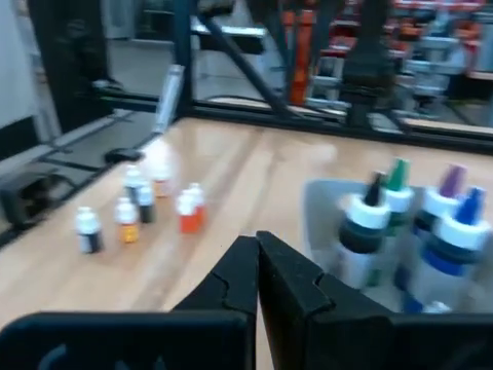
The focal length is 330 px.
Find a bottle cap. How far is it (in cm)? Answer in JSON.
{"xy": [124, 212], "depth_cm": 33.4}
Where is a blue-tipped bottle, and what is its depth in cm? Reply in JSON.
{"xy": [451, 255], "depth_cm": 22.8}
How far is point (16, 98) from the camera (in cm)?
222.1
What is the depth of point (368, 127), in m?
0.63
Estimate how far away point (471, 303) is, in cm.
25.4
